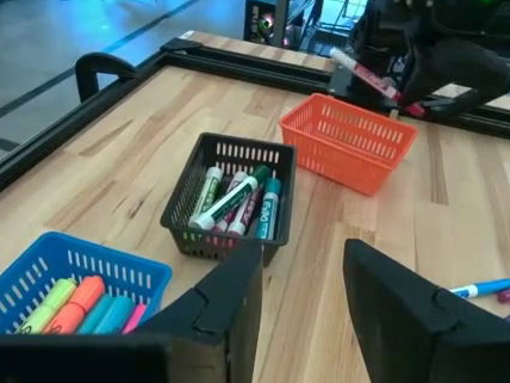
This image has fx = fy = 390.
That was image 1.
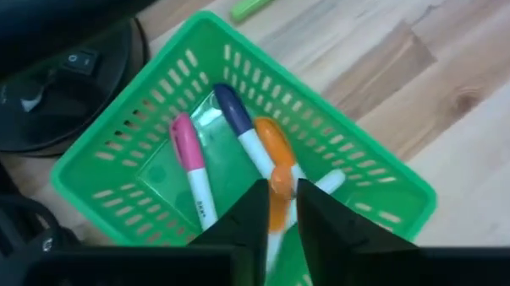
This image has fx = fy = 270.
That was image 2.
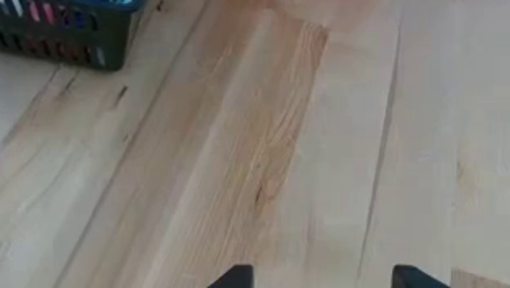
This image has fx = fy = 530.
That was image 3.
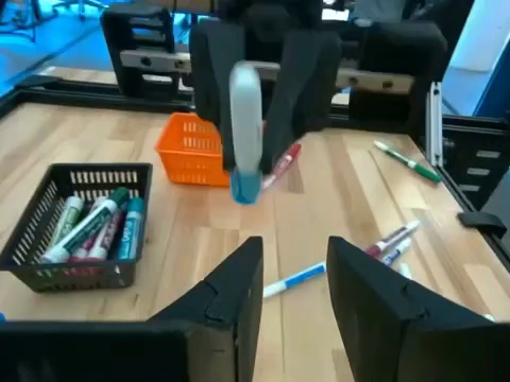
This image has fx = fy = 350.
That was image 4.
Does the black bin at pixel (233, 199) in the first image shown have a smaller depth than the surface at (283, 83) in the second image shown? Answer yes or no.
No

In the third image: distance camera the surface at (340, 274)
23.1 centimetres

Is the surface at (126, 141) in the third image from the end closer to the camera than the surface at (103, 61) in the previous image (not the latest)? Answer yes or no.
Yes

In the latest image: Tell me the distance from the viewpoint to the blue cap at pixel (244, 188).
15.6 centimetres

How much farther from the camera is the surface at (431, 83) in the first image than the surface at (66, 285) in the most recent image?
8.2 centimetres

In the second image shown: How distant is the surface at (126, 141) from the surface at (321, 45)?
14.3 centimetres

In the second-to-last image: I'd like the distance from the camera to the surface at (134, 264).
22.0 centimetres

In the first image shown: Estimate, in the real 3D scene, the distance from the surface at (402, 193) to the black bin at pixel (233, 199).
22.2 centimetres

